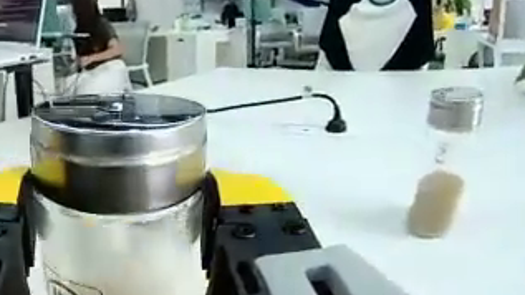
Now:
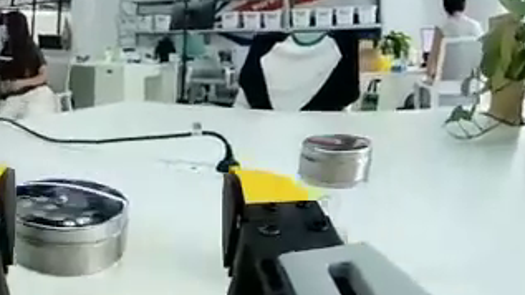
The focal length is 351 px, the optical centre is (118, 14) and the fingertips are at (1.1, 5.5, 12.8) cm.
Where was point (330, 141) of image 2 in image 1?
[454, 93]
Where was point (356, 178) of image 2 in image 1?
[473, 123]
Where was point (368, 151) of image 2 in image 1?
[481, 100]
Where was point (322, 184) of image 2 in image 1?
[447, 128]
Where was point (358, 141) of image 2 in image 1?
[472, 91]
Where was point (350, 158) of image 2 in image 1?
[469, 106]
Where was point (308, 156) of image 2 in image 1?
[437, 104]
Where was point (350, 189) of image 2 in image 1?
[467, 134]
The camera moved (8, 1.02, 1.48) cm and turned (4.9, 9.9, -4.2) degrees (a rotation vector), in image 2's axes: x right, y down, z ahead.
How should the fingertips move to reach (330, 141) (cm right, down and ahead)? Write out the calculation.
Same point in image 1: (454, 93)
Lens distortion: too large to triangulate
Depth by eye: about 19.9 cm
Right of the camera: about 14.7 cm
Down from the camera: about 8.9 cm
Offset = (right, down, depth) - fingertips = (14.7, 8.9, 19.9) - (1.1, 5.5, 12.8) = (13.6, 3.4, 7.1) cm
Would closing now pinch that exact spot? no
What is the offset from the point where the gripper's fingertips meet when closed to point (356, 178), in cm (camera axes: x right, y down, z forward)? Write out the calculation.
Same point in image 1: (473, 123)
Lens distortion: too large to triangulate
Depth by eye: about 16.6 cm
Right of the camera: about 15.1 cm
Down from the camera: about 10.4 cm
Offset = (right, down, depth) - fingertips = (15.1, 10.4, 16.6) - (1.1, 5.5, 12.8) = (14.0, 4.9, 3.8) cm
Would closing now pinch that exact spot? no
